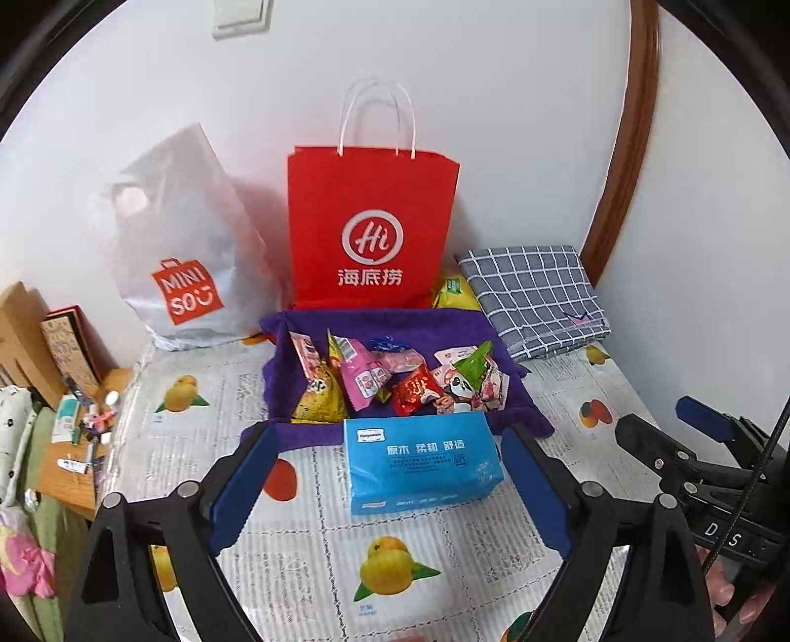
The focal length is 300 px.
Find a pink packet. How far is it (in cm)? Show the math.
Location: (363, 373)
Edges: (341, 375), (381, 364)
Size in pixels = √((381 - 341)² + (375 - 364)²) = 41 px
Physical size ≈ 5.0 cm
Depth = focal length × physical size / size in pixels = 300 × 5.0 / 41 = 36.6 cm
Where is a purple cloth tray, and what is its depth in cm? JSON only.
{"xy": [429, 331], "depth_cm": 49.5}
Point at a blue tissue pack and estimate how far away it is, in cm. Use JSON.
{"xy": [426, 460], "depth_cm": 27.2}
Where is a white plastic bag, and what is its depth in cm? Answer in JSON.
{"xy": [185, 250], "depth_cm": 29.8}
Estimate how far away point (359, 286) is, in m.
0.453
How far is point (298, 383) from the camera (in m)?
0.388
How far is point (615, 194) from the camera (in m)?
0.498
